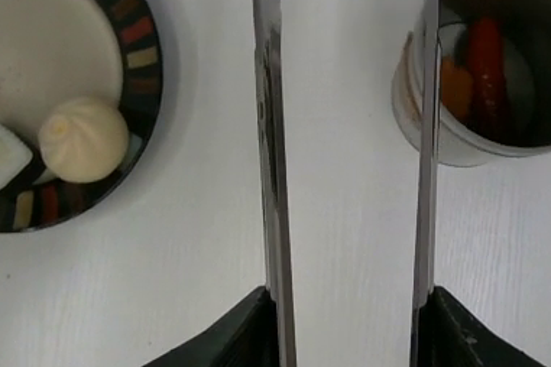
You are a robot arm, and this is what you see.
What is the current distance between the fingertips and the plate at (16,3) in cm? Answer in JSON.
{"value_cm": 38.5}

